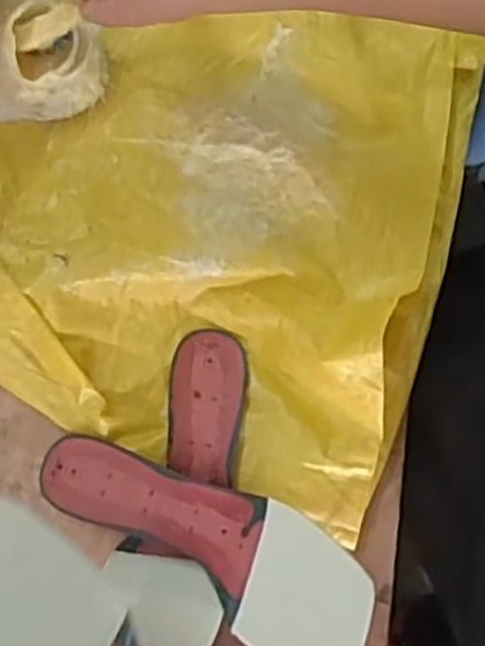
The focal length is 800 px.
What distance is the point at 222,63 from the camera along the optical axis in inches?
24.75

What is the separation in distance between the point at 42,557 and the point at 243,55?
0.41m

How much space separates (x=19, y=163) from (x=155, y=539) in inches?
11.53

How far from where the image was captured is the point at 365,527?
1.942 ft

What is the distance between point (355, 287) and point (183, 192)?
14.7 cm

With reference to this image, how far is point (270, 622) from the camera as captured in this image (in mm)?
532

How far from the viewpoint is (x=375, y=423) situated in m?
0.57

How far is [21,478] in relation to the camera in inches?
22.99

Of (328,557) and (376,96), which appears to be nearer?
(328,557)

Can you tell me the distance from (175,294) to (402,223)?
17.5 centimetres

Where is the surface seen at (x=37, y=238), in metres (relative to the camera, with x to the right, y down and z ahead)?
(-0.149, -0.061, 0.567)

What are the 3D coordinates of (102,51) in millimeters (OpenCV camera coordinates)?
(-112, -218, 614)

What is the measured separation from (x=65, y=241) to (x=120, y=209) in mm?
47

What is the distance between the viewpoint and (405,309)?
0.59 m

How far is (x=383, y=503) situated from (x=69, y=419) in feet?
0.77

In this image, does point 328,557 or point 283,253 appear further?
point 283,253

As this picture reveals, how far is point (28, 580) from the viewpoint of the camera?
16.02 inches

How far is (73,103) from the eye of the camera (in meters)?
0.59

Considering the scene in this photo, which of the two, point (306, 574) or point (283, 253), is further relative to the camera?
point (283, 253)

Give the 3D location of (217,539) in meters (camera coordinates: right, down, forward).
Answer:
(-0.018, 0.145, 0.559)

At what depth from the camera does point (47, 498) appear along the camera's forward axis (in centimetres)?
57.2
